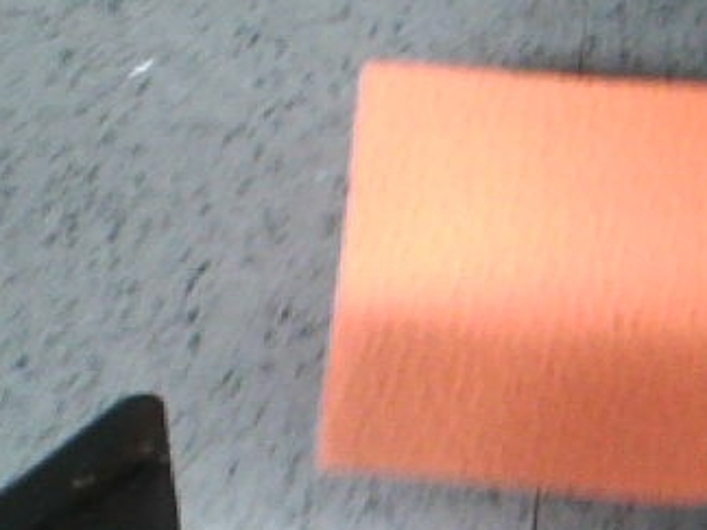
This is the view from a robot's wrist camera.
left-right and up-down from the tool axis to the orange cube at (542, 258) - right 0.1 cm, up 0.1 cm
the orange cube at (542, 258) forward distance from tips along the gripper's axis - 4.9 cm
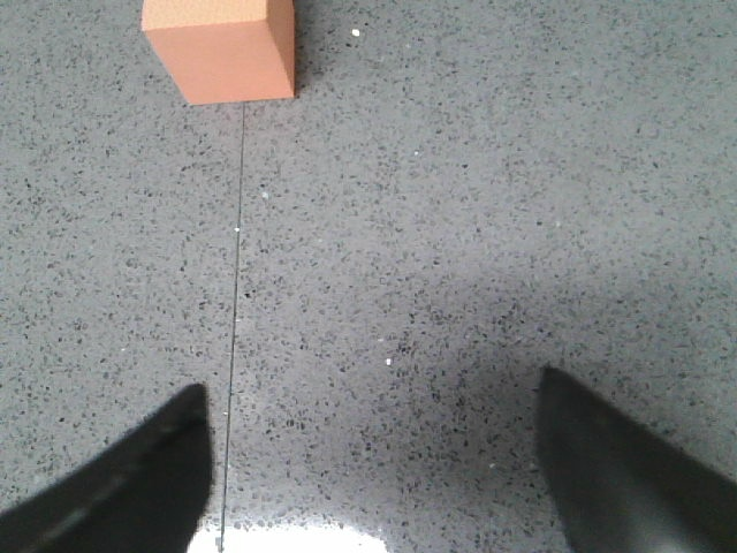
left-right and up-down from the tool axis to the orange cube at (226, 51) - left 7.3 cm, up 7.0 cm
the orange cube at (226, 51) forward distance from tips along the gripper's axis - 20.3 cm
